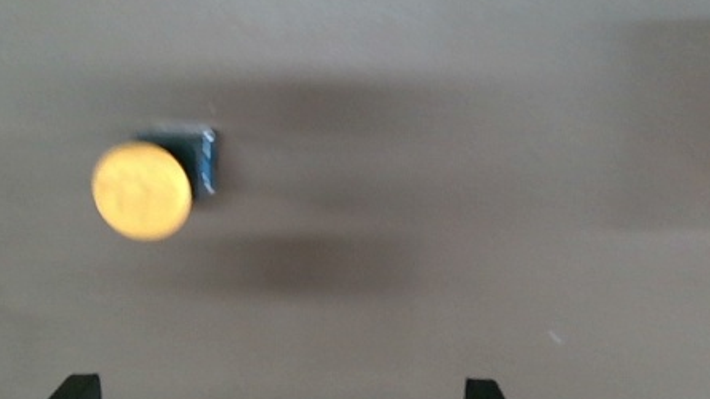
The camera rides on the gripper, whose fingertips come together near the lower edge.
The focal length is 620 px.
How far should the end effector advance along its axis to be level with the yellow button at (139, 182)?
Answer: The yellow button at (139, 182) is 3.5 inches ahead.
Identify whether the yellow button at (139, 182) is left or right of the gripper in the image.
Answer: It's left for the yellow button at (139, 182).
